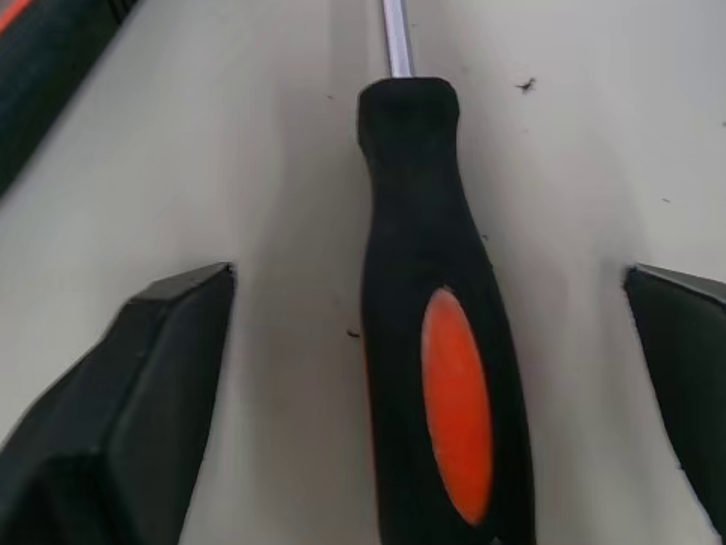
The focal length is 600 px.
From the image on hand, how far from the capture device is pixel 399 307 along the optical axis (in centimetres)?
8.6

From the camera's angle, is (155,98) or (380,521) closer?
(380,521)

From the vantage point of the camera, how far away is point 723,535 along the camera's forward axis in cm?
7.1

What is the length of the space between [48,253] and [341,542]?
68 millimetres

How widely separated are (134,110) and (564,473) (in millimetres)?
99

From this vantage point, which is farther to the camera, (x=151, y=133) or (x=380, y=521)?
(x=151, y=133)

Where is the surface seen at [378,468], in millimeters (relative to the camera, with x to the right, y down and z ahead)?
(2, 28, 84)

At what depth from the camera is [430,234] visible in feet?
0.296

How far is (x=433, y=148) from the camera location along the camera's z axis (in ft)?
0.316

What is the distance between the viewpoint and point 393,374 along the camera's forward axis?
84mm

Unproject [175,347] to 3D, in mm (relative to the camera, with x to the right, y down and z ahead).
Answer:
(-23, 9, 73)

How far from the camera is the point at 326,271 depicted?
0.342ft

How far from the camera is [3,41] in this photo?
10.0 cm

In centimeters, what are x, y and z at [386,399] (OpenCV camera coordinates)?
(0.3, 1.8, 8.4)

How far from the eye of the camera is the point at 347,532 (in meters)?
0.092

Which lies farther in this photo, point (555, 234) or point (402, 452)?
point (555, 234)

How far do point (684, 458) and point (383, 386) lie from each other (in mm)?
42

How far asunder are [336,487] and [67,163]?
0.073 meters

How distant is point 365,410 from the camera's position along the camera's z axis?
0.320 ft

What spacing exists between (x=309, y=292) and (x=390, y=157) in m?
0.027
